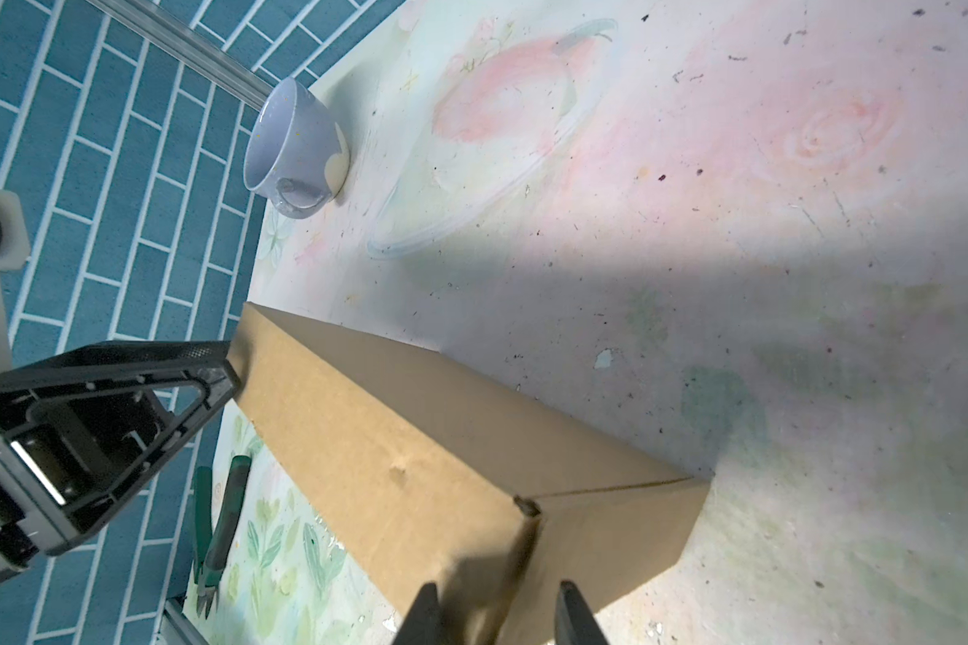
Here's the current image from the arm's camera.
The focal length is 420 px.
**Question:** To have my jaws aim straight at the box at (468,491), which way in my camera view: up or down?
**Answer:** Up

